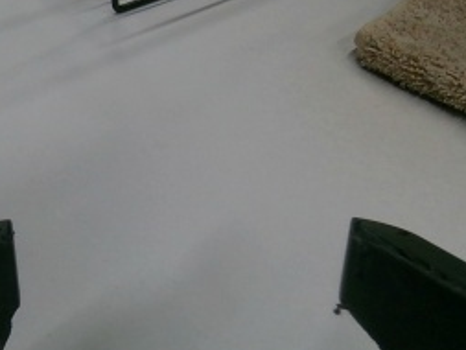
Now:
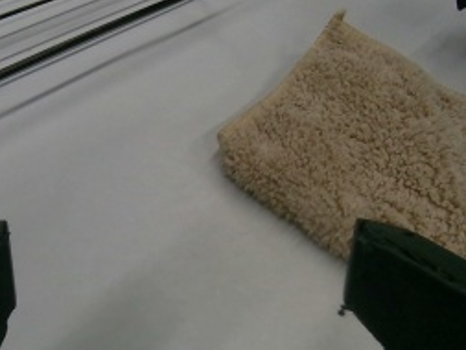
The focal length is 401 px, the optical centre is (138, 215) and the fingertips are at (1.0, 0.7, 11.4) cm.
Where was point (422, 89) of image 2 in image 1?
out of view
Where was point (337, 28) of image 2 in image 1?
out of view
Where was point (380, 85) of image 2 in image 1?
out of view
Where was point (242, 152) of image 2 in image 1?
[384, 39]
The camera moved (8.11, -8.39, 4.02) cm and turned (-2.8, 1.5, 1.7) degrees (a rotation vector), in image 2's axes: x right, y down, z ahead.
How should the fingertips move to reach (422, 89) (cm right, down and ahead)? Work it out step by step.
In image 1: out of view, so can't triangulate
Depth by eye ≈ 20.2 cm
Right of the camera ≈ 14.5 cm
Down from the camera ≈ -6.5 cm
Offset = (right, down, depth) − fingertips = (14.5, -6.5, 20.2) − (1.0, 0.7, 11.4) = (13.5, -7.2, 8.8) cm
Would the fingertips close on that exact spot? no
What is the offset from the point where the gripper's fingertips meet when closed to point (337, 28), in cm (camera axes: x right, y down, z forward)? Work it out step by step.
In image 1: out of view, so can't triangulate
Depth by eye ≈ 22.4 cm
Right of the camera ≈ 11.2 cm
Down from the camera ≈ -10.6 cm
Offset = (right, down, depth) − fingertips = (11.2, -10.6, 22.4) − (1.0, 0.7, 11.4) = (10.2, -11.3, 11.0) cm
Would the fingertips close on that exact spot? no
